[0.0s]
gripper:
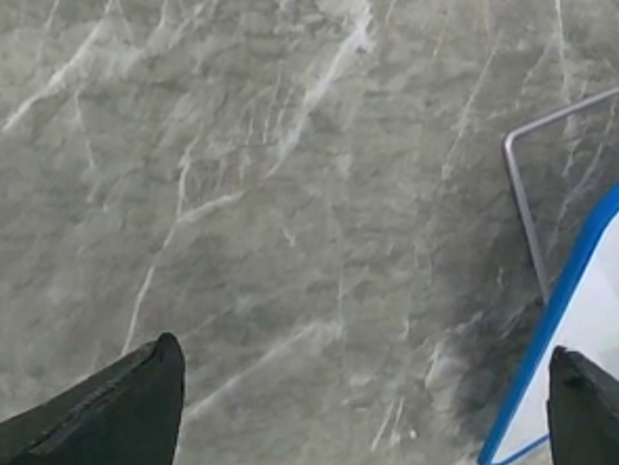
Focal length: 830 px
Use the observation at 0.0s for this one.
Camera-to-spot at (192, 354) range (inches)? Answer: About 13.7 in.
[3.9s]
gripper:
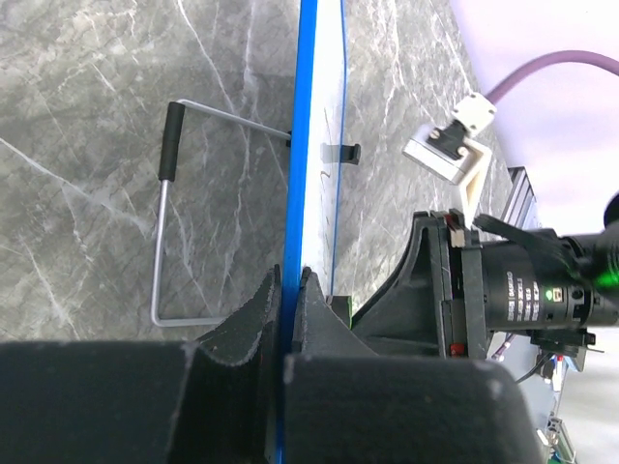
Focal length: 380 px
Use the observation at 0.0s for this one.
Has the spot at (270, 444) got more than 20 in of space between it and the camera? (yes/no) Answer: No.
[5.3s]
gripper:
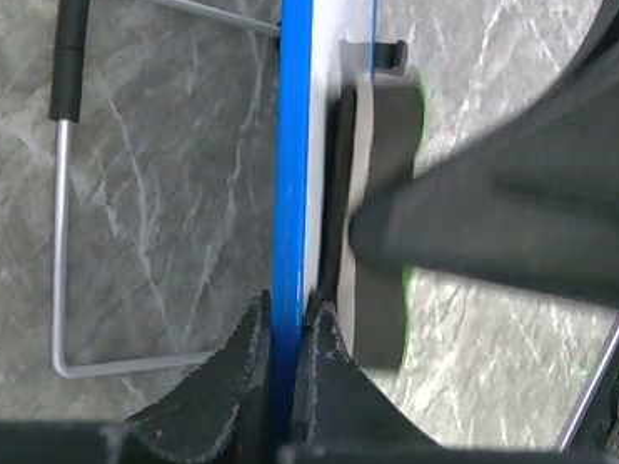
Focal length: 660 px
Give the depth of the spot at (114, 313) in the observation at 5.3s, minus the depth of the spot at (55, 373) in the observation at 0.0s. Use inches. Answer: -2.5 in.
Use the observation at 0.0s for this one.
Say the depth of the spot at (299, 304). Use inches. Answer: About 14.4 in.
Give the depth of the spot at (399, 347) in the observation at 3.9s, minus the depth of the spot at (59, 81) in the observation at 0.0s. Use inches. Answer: -3.1 in.
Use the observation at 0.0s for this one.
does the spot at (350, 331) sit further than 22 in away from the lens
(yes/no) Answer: No.
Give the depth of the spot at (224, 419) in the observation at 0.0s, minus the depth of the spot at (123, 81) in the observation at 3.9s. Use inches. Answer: 4.9 in.
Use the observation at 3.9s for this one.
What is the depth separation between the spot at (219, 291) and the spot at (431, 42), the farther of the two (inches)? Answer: About 7.9 in.
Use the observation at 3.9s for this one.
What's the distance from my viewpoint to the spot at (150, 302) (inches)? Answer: About 9.7 in.
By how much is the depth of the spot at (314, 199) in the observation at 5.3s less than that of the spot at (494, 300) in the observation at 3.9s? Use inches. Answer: 3.2 in.
